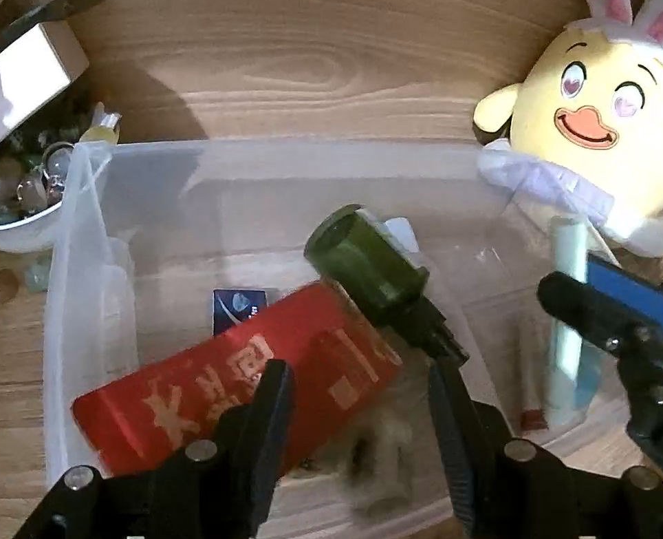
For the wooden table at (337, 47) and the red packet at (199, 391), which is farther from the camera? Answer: the wooden table
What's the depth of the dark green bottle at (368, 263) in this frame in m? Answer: around 0.194 m
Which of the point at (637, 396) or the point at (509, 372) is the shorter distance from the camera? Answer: the point at (637, 396)
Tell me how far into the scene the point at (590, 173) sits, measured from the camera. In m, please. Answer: around 0.236 m
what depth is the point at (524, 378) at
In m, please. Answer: around 0.222 m
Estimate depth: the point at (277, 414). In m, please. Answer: around 0.097 m
